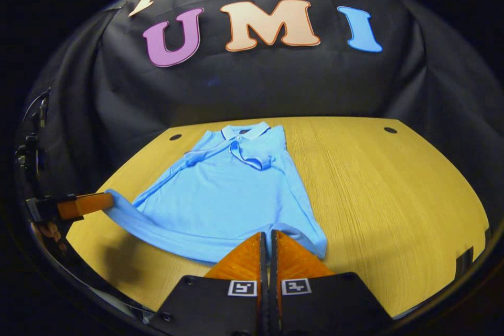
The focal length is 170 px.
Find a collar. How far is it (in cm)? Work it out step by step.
Pixel: (256, 128)
Opposite edges: (222, 134), (268, 129)
Span in the image = sqrt((268 - 222)^2 + (134 - 129)^2) = 46 px
Physical span ≈ 15.2 cm
Distance from the camera = focal length * physical span / span in the image = 170 * 15.2 / 46 = 56.2 cm
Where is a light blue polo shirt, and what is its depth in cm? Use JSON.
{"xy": [228, 194], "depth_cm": 31.3}
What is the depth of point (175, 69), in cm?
51.2
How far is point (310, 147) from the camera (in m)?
0.439
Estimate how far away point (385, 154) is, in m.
0.379
